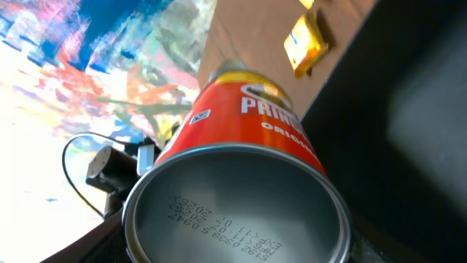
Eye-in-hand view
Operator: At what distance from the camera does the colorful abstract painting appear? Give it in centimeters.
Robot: Roughly 112.5 centimetres.
